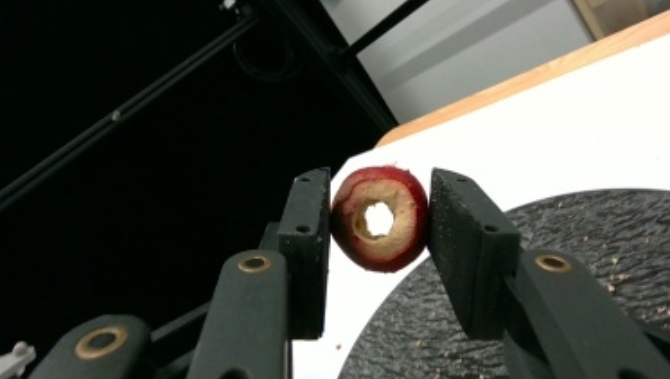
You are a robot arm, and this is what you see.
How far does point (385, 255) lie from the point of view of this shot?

9.2 centimeters

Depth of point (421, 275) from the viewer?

24.1 centimeters

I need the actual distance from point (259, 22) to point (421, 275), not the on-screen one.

135.3 centimeters

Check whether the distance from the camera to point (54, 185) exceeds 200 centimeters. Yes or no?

no

